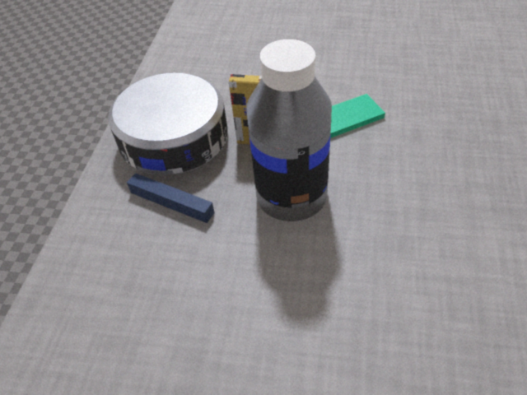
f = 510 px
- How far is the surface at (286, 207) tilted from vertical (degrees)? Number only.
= 1
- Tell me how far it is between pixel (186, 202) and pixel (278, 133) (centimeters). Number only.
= 10
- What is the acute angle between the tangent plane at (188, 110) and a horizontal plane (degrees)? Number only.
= 0
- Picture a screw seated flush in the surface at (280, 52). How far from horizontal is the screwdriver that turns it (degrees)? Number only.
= 90
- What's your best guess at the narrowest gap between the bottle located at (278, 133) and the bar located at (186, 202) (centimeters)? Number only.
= 3
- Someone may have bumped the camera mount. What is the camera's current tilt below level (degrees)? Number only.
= 50
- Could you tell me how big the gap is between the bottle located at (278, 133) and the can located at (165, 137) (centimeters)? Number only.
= 4
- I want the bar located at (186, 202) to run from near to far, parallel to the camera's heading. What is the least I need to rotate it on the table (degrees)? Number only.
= 58
